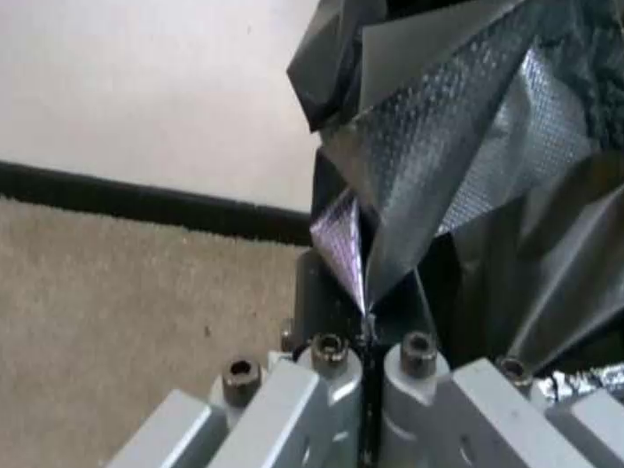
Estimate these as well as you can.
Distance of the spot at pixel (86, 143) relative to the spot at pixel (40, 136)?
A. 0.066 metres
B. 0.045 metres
A. 0.066 metres

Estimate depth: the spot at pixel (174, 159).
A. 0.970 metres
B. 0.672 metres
B. 0.672 metres

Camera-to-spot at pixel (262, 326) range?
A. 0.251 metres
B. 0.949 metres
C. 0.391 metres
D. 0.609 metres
D. 0.609 metres

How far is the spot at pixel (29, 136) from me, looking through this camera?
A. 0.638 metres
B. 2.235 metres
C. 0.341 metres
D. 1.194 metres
A. 0.638 metres

